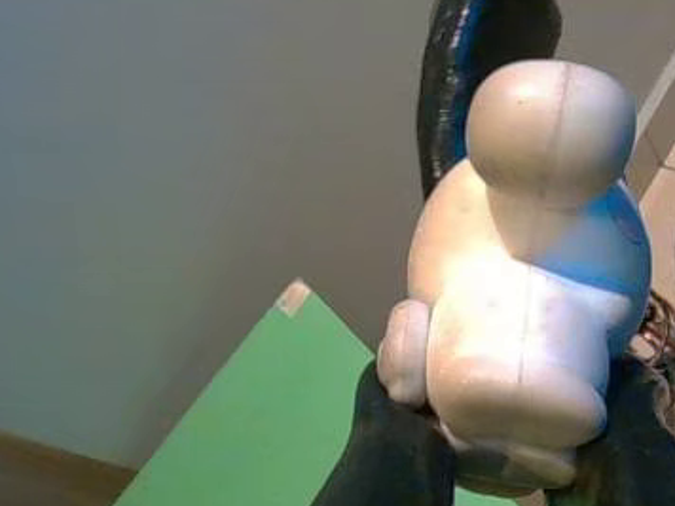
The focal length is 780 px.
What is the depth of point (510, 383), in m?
0.07
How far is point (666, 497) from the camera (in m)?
0.07
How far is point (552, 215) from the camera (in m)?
0.08
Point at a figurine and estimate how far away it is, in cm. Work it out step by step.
Location: (528, 256)
Endpoints: (464, 483), (591, 68)
Size in the image = √((591 − 464)² + (483 − 68)²) = 434 px
Physical size ≈ 4.4 cm
Distance from the camera = focal length × physical size / size in the image = 780 × 4.4 / 434 = 7.9 cm
